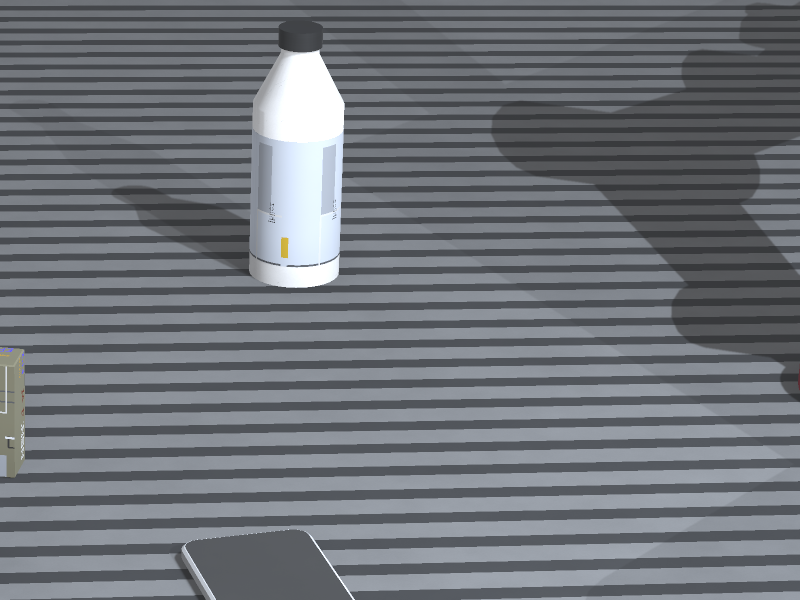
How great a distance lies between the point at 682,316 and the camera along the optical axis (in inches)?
87.92

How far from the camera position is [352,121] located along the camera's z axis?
101.73 inches

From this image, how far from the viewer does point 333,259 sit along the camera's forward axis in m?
2.264

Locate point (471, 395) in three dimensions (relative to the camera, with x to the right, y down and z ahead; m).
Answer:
(0.045, 0.061, 2.096)

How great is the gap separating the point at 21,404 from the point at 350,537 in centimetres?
21.7

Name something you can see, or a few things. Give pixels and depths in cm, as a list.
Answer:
- bottle (296, 165): 222.1 cm

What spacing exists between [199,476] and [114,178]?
0.521 meters

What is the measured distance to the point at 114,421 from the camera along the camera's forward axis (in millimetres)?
2037

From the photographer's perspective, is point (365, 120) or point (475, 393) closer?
point (475, 393)

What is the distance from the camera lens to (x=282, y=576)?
1832 mm

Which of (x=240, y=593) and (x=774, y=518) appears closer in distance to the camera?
(x=240, y=593)

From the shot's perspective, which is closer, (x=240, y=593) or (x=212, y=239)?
(x=240, y=593)

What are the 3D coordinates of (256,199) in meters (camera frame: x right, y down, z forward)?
(-0.098, -0.068, 2.246)

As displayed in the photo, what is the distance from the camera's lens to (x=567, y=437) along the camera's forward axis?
204.1 centimetres

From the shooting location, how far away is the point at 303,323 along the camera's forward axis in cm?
219.6

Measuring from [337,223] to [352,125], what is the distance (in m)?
0.328

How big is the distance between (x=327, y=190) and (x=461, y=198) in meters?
0.216

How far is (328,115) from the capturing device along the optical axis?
87.26 inches
